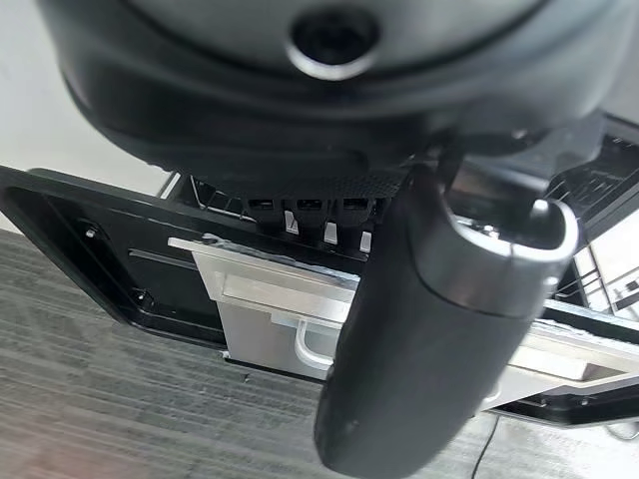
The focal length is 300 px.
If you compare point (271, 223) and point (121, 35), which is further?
point (271, 223)

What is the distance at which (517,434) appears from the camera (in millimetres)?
678

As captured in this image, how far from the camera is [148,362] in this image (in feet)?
2.030

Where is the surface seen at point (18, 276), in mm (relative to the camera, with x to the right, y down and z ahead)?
(-686, 55, 653)

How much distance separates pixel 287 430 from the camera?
60.4 centimetres

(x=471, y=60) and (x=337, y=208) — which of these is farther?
(x=337, y=208)

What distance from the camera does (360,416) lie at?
77mm

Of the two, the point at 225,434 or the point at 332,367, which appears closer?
the point at 332,367

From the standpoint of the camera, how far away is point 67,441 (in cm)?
53.0

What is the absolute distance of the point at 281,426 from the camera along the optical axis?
23.82 inches

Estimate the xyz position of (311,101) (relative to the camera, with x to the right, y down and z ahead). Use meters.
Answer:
(-0.003, -0.023, 0.047)

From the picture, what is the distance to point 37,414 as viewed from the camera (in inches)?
21.30

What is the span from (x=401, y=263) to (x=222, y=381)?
671 millimetres

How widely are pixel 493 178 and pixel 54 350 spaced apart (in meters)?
0.823

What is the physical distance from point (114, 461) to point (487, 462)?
72.4 cm

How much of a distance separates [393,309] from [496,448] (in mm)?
798

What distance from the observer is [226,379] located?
63.0cm

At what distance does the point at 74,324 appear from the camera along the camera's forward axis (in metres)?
0.628

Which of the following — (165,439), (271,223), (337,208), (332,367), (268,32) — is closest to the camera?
(268,32)

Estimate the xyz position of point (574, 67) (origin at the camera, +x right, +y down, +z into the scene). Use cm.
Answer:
(3.4, -2.6, 4.2)

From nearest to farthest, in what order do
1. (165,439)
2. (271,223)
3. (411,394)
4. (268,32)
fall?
(268,32) → (411,394) → (271,223) → (165,439)

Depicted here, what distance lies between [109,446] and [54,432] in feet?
0.331

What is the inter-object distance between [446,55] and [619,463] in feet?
3.489
